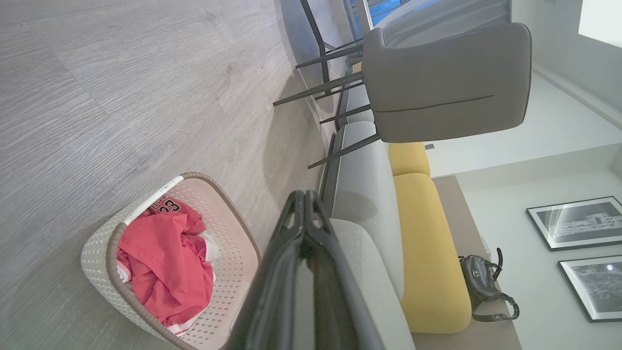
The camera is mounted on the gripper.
Kindly provide the distance between point column 269, row 151 and the dark handbag at column 481, row 286. No need to be exact.
=> 1.6 m.
what depth is point column 561, row 25 at
No need to be exact.
=> 2.5 m.
Check which of point column 358, row 102 and point column 392, row 233 is farther from the camera.
=> Point column 358, row 102.
